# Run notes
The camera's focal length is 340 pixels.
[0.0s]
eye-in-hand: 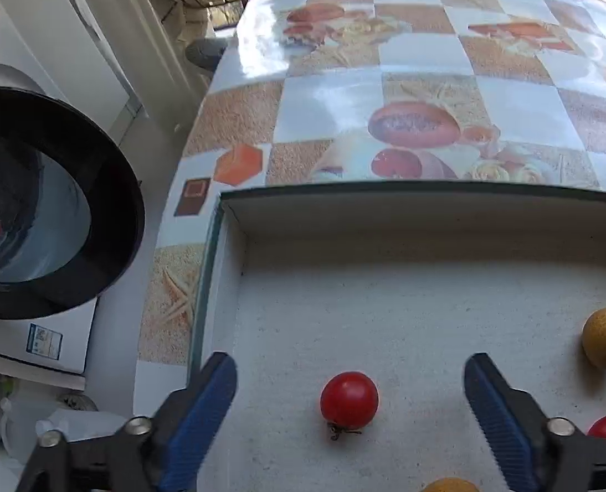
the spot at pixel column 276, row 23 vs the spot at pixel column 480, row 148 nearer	the spot at pixel column 480, row 148
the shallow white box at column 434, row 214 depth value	5.4 inches
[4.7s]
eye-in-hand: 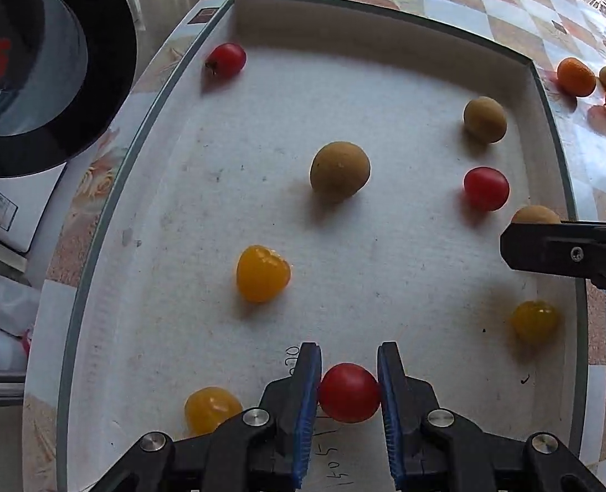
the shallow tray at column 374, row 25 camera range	7.4 inches
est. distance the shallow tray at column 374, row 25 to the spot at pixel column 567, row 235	7.0 inches
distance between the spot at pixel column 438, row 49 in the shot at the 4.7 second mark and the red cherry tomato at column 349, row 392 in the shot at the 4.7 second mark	8.4 inches
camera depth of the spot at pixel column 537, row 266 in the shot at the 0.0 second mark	5.2 inches
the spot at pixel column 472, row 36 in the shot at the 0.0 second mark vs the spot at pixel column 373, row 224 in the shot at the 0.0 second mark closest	the spot at pixel column 373, row 224 in the shot at the 0.0 second mark
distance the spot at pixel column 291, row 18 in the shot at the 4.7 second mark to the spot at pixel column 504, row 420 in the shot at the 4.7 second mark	10.5 inches
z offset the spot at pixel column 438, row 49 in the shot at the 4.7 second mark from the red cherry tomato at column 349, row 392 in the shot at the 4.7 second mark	3.3 inches
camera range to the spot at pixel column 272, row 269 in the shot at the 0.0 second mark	6.2 inches
